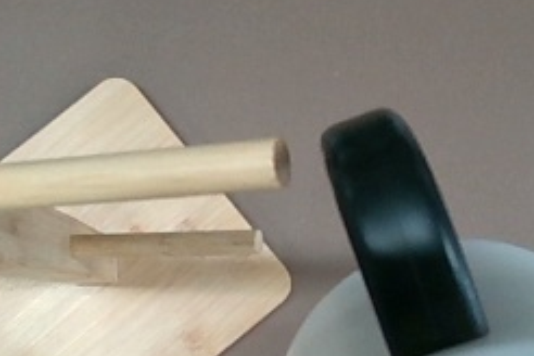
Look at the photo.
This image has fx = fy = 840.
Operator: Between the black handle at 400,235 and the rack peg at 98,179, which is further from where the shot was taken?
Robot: It's the rack peg.
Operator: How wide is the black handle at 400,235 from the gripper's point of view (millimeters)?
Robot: About 16 millimeters across.
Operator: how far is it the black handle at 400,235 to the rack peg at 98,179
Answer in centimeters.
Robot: Roughly 6.4 centimeters in a straight line.
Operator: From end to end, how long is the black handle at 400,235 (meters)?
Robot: I'd guess 0.040 meters.
